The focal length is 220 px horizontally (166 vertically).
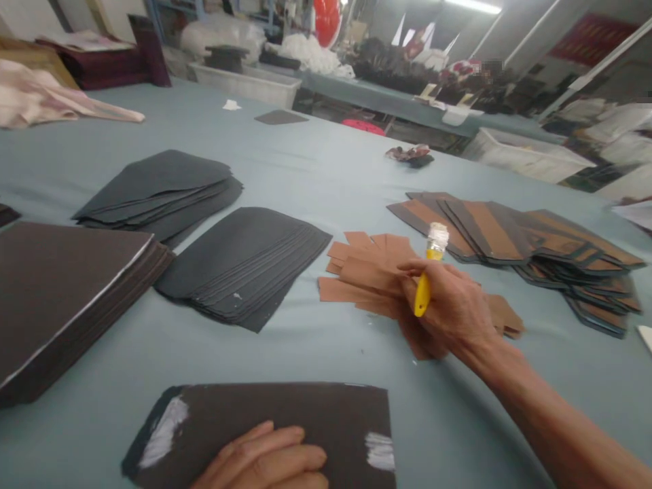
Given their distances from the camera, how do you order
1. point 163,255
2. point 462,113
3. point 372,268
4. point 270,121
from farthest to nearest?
1. point 462,113
2. point 270,121
3. point 372,268
4. point 163,255

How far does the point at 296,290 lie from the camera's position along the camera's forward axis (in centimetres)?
29.7

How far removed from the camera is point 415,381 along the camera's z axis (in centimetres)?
25.4

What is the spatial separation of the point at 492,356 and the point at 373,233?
28.3 cm

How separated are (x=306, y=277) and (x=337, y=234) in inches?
5.40

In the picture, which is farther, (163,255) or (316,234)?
(316,234)

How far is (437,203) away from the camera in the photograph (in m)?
0.557

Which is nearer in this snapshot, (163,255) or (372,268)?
(163,255)

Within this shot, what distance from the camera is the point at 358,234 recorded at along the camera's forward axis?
1.386 feet

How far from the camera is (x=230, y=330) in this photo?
234 millimetres

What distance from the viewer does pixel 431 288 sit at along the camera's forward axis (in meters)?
0.262

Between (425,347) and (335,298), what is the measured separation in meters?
0.136

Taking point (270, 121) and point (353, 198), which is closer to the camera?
point (353, 198)

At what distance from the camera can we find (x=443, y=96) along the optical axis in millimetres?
2131

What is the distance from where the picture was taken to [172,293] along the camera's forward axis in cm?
23.5

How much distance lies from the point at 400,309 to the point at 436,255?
0.113m

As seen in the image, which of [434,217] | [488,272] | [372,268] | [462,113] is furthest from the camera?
[462,113]

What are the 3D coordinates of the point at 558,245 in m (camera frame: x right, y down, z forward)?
(0.445, 0.004, 0.467)

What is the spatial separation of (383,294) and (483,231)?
1.074 feet

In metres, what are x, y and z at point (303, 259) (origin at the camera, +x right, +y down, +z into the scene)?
(-0.036, 0.031, 0.324)

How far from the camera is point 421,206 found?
54.4 cm

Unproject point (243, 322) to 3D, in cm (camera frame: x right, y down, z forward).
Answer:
(-9.8, 12.2, 24.2)

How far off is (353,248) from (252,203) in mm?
222
